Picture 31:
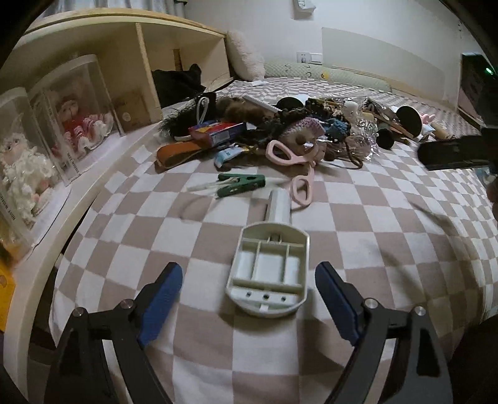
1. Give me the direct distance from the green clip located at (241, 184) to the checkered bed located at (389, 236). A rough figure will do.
around 16 cm
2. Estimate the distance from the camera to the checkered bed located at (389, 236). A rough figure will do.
around 15 cm
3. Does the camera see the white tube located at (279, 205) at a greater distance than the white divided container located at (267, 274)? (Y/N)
Y
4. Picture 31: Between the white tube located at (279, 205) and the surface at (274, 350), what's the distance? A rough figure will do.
around 11 cm
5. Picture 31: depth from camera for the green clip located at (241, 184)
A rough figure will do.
around 19 cm
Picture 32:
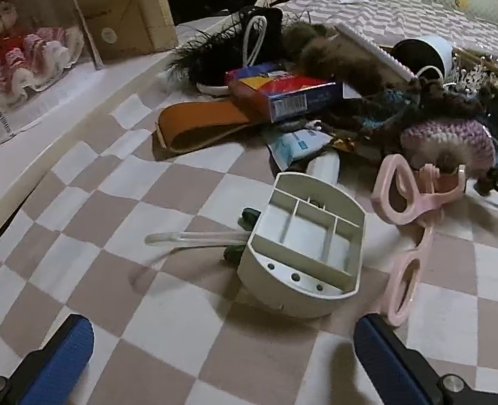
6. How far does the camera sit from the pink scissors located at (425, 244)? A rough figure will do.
around 14 cm
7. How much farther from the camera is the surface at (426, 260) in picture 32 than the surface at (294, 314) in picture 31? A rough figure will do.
3 cm
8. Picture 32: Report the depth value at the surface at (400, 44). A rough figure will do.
around 28 cm
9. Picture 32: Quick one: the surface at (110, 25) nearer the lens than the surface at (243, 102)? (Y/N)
N
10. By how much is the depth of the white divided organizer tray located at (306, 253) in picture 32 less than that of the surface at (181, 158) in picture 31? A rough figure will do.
12 cm
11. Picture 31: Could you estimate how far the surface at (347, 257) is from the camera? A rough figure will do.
around 14 cm
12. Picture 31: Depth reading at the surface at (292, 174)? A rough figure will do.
around 22 cm
